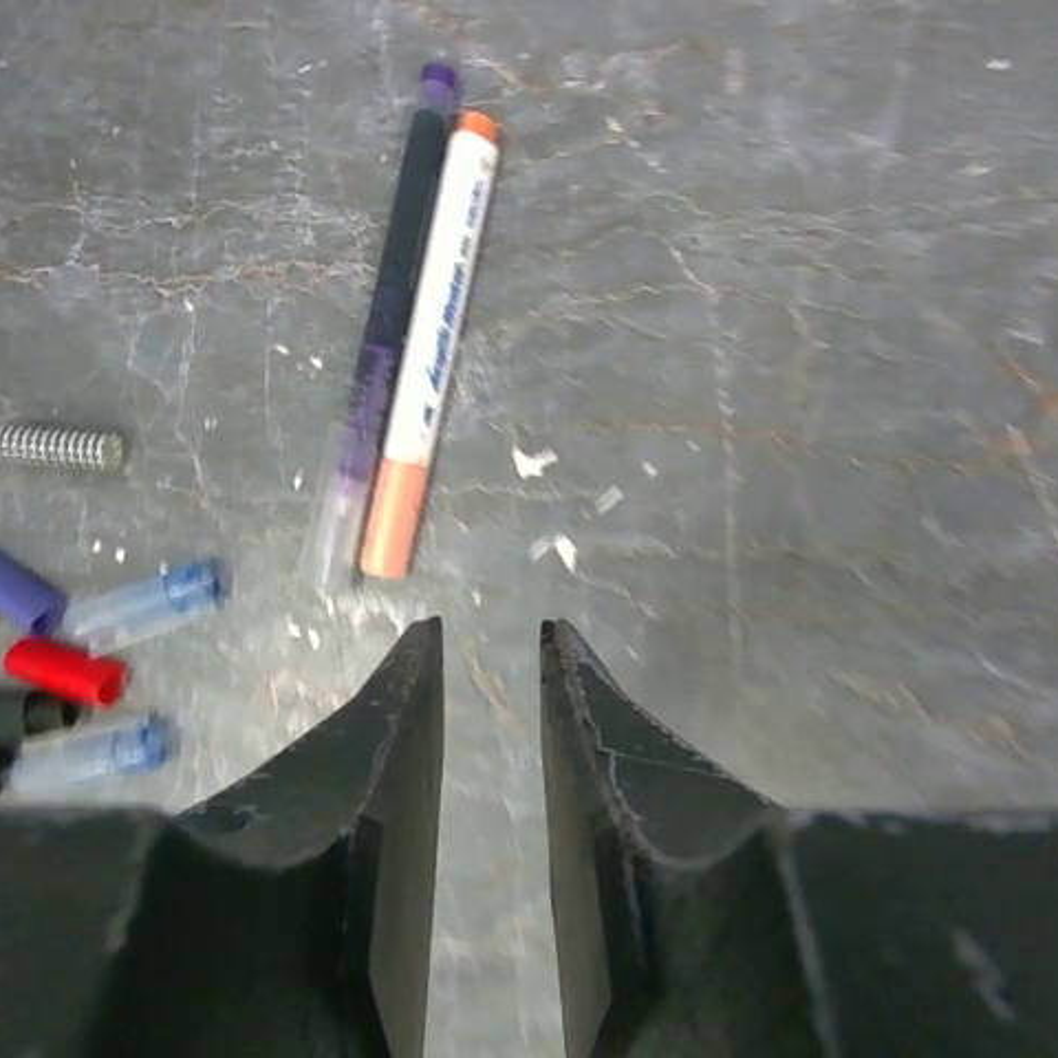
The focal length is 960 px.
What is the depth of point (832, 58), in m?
0.244
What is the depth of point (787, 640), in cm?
24.4
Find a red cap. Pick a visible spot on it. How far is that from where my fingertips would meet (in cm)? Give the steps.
Where the fingertips would meet: pixel (491, 639), depth: about 15.0 cm
Red cap: pixel (56, 666), depth: about 25.9 cm
Ahead = object depth - fingertip depth = 25.9 - 15.0 = 10.9 cm
Right of the fingertips: about -12.0 cm
Down from the fingertips: about 2.0 cm
Distance = sqrt(ahead^2 + right^2 + down^2) = sqrt(10.9^2 + (-12.0)^2 + 2.0^2) = 16.3 cm
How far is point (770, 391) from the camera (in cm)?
24.5
